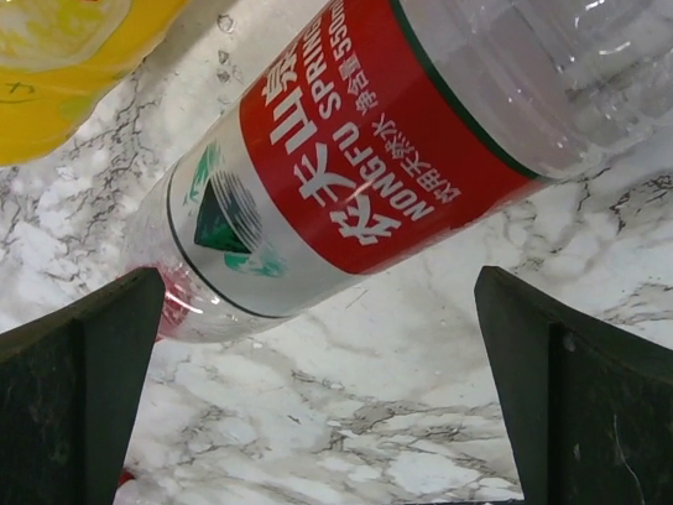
Which way is the bottle at (x=523, y=37) from the fingertips, left or right, and how far?
(A) right: 0.037 m (B) left: 0.037 m
=> (A) right: 0.037 m
